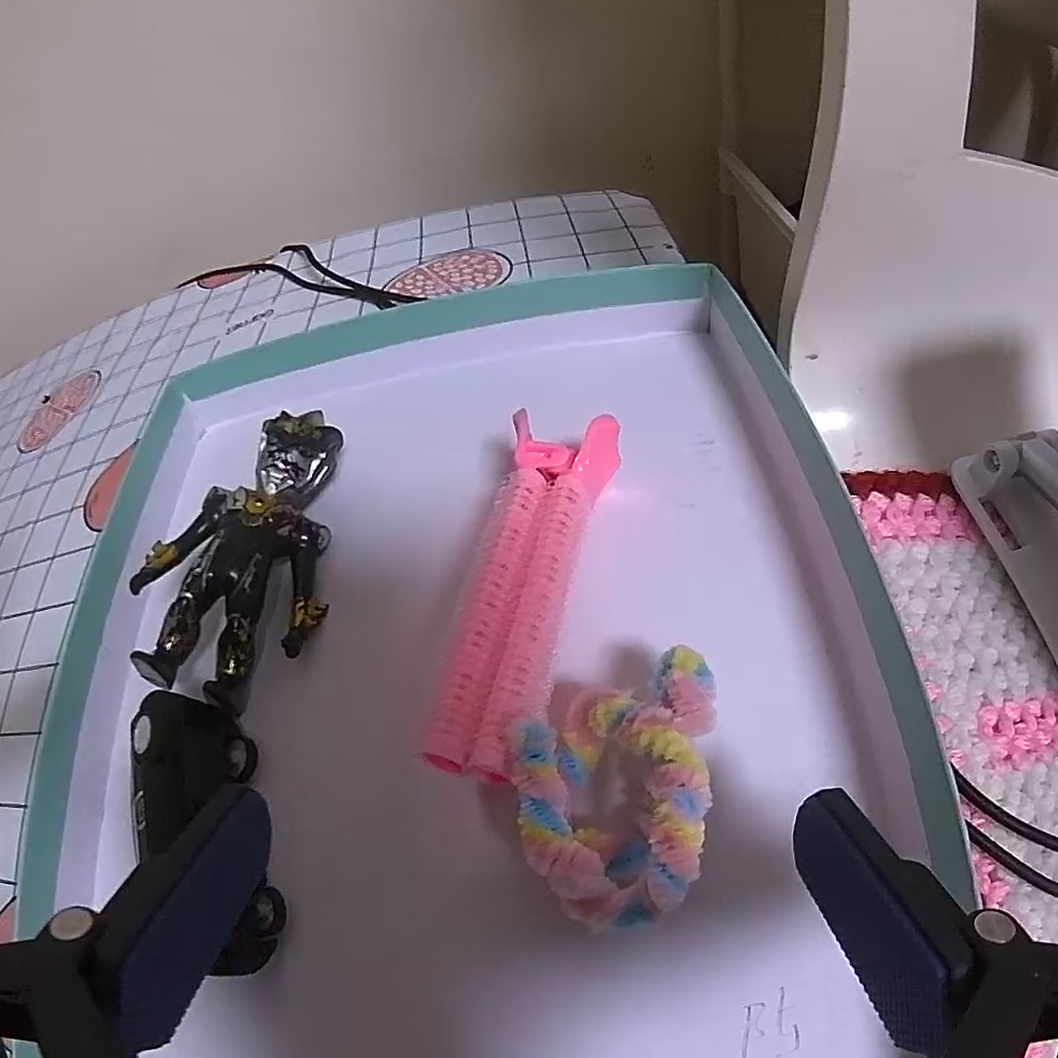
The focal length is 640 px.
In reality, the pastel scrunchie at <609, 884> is 40 mm wide.
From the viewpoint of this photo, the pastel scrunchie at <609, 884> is 118 mm away.
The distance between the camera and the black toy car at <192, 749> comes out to 143 mm.
